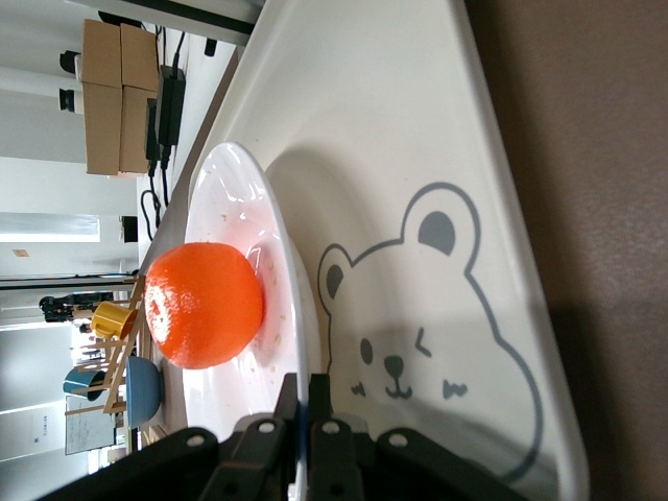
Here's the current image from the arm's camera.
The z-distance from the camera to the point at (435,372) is 5 inches.
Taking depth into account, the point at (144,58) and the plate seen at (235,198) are 28 inches apart.
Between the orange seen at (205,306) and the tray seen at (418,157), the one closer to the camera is the tray.
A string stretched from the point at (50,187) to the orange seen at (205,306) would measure 112 inches.
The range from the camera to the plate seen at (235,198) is 10 inches.
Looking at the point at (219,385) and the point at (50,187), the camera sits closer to the point at (219,385).
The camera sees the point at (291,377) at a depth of 6 inches.
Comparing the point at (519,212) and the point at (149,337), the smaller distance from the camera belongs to the point at (519,212).
